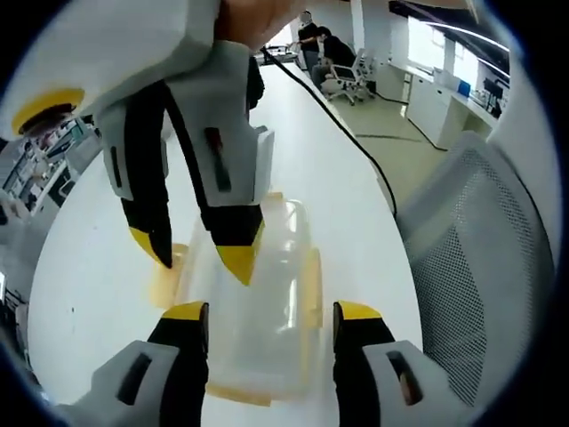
Could you figure out which of point <326, 374> and point <367, 316> is farther away? Format: JSON -> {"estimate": "point <326, 374>"}
Which one is more distant from the lens: point <311, 234> or point <291, 371>? Format: JSON -> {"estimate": "point <311, 234>"}
Could you tell me how far apart point <367, 316> and point <160, 309> really are, in m? Format: JSON -> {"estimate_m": 0.238}
What's the depth to point <126, 177>, in m? Format: JSON -> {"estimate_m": 0.075}
How far into the scene is point <160, 309>, counting from the camera, in m? Format: JSON -> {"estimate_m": 0.187}
depth of point <187, 76>
I need it in m. Format: JSON -> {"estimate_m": 0.047}
